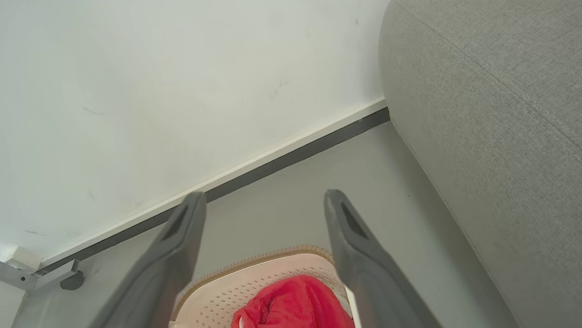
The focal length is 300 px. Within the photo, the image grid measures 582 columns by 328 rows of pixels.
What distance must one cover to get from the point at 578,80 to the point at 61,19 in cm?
70.4

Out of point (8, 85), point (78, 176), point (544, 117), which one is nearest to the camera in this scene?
point (544, 117)

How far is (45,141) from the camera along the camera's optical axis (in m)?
0.654

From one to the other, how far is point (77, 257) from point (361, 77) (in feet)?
3.277

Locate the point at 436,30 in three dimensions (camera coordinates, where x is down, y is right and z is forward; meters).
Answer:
(-0.149, 0.163, 0.356)

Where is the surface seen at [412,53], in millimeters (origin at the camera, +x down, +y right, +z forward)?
(-139, 153, 398)

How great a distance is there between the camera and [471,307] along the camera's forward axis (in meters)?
0.424

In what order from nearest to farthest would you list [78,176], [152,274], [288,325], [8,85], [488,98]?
[152,274] → [488,98] → [288,325] → [8,85] → [78,176]

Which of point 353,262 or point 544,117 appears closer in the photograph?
point 353,262

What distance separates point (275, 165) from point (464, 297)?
1.662ft

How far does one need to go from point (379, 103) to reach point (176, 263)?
0.696m

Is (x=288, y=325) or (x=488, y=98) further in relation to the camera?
(x=288, y=325)

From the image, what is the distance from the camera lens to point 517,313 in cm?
30.0

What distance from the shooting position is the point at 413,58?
0.396 m

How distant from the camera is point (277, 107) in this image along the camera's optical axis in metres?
0.688

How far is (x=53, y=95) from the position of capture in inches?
23.46

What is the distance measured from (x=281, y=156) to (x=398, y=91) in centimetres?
37.4

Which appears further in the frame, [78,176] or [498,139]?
[78,176]

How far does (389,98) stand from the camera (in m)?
0.535

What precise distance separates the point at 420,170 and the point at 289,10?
395mm

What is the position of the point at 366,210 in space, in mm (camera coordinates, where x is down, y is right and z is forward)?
(95, 155, 614)

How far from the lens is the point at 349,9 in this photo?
58.2 centimetres

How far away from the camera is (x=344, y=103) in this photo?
70.6cm
